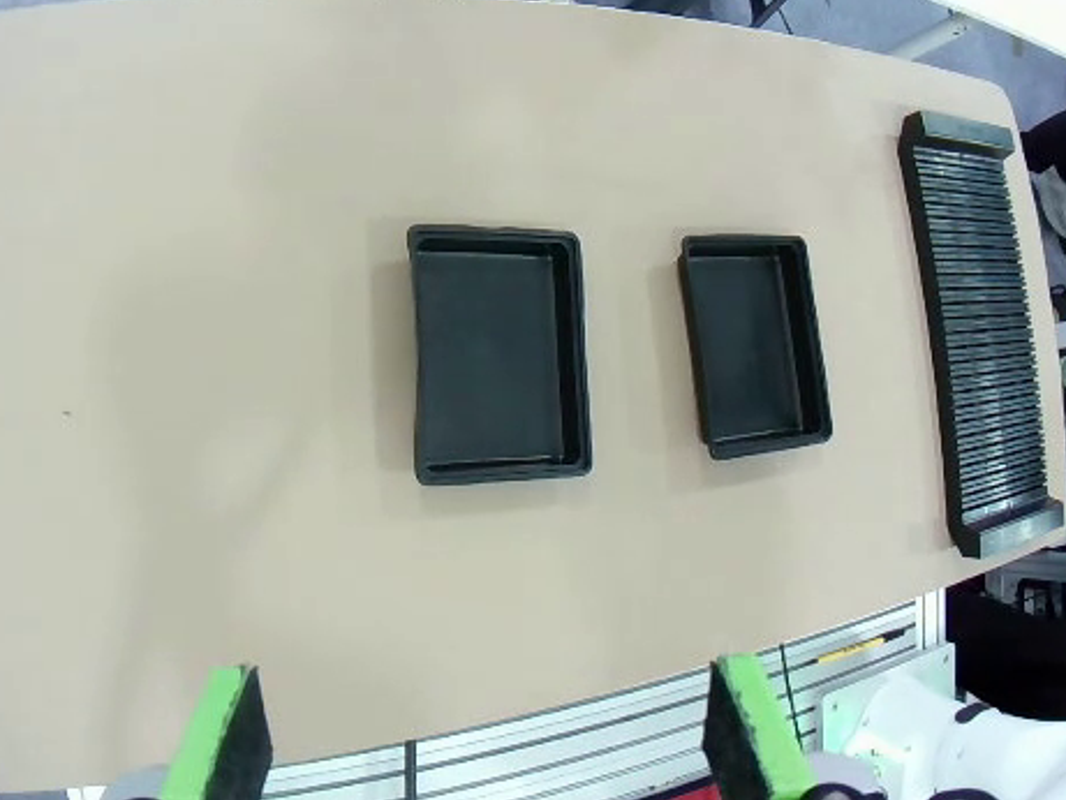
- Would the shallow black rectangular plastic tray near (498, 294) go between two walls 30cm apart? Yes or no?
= yes
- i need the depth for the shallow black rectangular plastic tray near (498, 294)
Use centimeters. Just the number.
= 64.5
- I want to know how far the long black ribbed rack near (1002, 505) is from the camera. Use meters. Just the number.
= 0.806
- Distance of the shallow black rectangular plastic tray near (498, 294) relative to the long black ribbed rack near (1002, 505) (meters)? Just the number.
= 0.622
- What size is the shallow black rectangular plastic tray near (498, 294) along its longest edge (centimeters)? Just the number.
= 18.9
